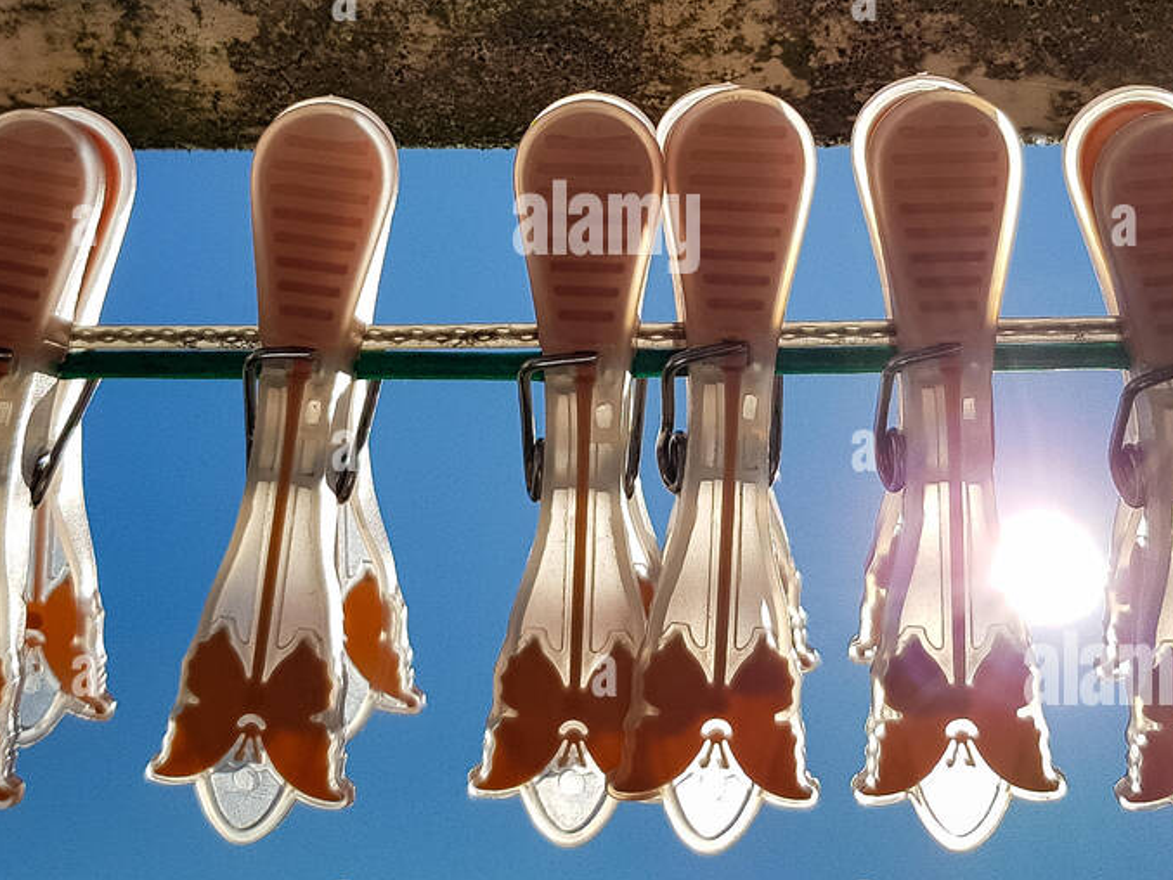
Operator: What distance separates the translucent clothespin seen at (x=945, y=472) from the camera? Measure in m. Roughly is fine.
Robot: About 0.16 m.
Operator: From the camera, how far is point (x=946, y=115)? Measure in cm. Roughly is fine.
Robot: About 16 cm.
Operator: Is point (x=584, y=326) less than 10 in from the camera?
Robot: yes
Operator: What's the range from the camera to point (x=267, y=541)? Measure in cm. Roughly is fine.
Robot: Roughly 17 cm.
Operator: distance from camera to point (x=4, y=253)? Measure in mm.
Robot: Looks like 173 mm.
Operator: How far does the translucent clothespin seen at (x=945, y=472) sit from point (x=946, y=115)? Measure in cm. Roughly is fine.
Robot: Roughly 4 cm.
